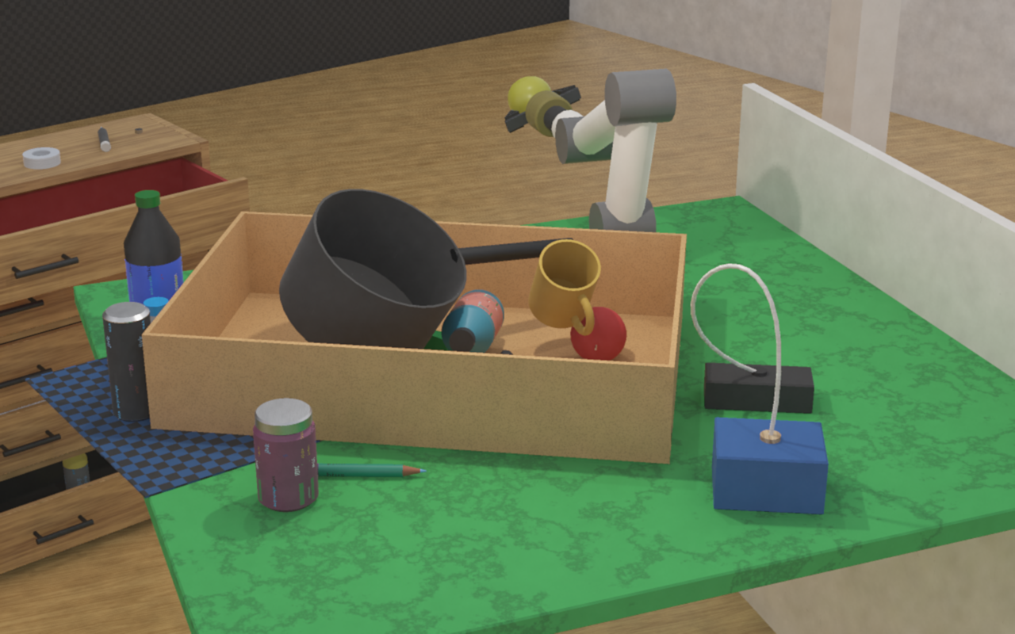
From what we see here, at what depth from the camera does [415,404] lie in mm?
1818

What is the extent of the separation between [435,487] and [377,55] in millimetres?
4408

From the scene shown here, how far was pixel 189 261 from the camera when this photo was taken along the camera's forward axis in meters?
3.000

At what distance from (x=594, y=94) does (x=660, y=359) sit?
364.0 cm

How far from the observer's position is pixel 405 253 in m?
2.039

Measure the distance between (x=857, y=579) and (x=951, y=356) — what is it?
1.669 feet

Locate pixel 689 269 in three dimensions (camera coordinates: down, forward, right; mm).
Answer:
(-69, 2328, 262)

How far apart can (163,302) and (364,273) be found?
0.828 ft

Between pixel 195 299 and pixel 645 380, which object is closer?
pixel 645 380

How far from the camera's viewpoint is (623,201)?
2.172 metres

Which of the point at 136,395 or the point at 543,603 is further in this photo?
the point at 136,395

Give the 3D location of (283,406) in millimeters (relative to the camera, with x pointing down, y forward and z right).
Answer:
(95, 1701, -236)

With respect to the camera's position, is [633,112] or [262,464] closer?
[262,464]

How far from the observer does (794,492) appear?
67.03 inches

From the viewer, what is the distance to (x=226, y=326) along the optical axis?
6.982 ft

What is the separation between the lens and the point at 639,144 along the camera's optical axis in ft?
6.936

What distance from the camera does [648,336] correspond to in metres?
2.105
